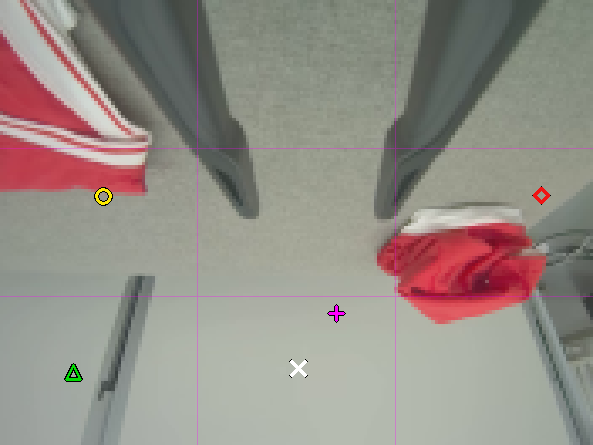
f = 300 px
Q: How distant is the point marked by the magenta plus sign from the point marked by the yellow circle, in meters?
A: The point marked by the yellow circle and the point marked by the magenta plus sign sit about 0.591 metres from each other.
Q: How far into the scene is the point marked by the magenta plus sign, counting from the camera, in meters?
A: The camera is separated from the point marked by the magenta plus sign by 0.734 metres.
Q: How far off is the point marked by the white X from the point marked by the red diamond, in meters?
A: The point marked by the red diamond and the point marked by the white X sit about 0.555 metres from each other.
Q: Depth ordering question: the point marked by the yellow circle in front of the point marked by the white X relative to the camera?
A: yes
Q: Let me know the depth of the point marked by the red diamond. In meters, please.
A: The picture puts the point marked by the red diamond at a depth of 0.312 metres.
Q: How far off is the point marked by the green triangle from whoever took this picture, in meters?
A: In this image, the depth of the point marked by the green triangle is roughly 0.605 metres.
